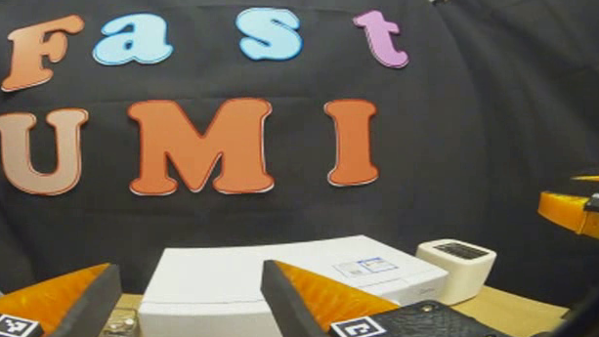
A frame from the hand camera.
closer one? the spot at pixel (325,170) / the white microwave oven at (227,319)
The closer one is the white microwave oven at (227,319).
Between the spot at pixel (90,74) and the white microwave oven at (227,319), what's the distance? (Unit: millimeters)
~787 mm
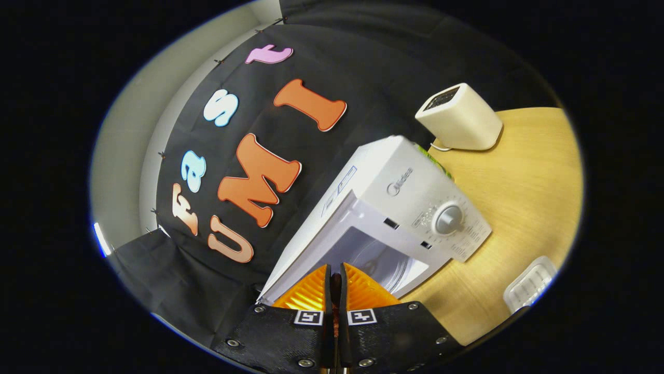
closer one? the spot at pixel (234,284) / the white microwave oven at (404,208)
The closer one is the white microwave oven at (404,208).
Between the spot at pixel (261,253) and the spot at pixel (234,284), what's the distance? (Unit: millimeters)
~391 mm
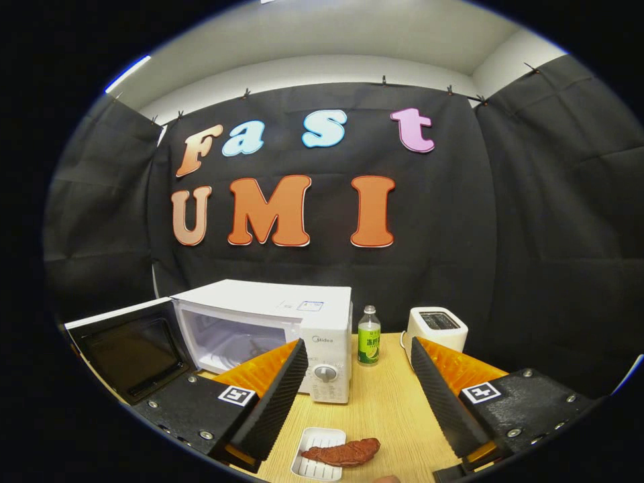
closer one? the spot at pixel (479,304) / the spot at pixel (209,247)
The closer one is the spot at pixel (479,304).
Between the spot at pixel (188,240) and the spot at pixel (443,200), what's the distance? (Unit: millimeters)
~1134 mm
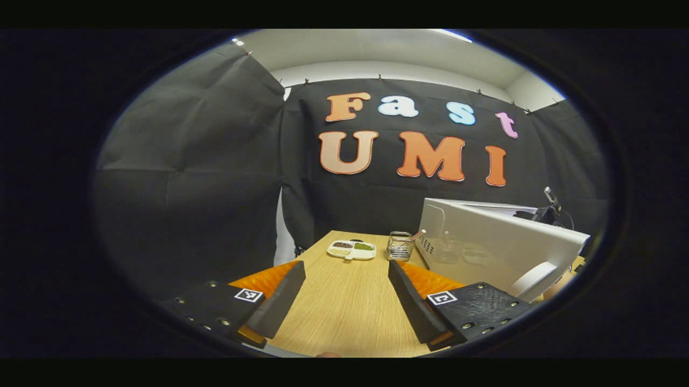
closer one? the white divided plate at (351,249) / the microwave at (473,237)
The closer one is the microwave.
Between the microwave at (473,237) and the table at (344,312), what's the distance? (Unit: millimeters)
~294 mm
